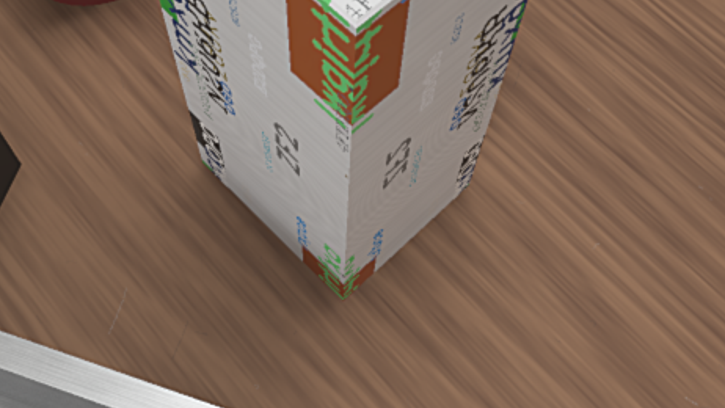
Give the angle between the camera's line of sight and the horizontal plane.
Approximately 65 deg.
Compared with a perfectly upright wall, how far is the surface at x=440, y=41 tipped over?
Approximately 0 deg.
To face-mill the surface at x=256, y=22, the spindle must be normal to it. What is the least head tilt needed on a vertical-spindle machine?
Approximately 90 deg.
